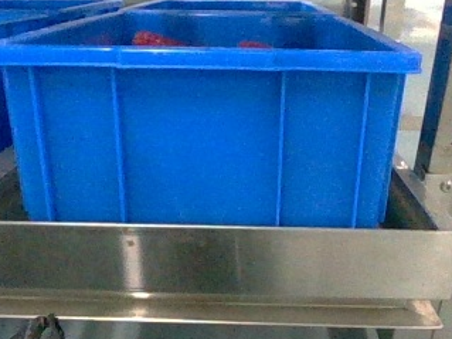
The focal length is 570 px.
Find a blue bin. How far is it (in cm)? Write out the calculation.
Pixel: (213, 131)
Edge pixels: (10, 114), (397, 121)
Apparent span = √((397 − 10)² + (121 − 114)²) = 387 px
Physical span ≈ 32.0 cm
Distance from the camera = focal length × physical span ÷ apparent span = 570 × 32.0 ÷ 387 = 47.1 cm
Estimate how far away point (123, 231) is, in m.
0.495
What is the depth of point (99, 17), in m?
0.758
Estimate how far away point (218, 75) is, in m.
0.447
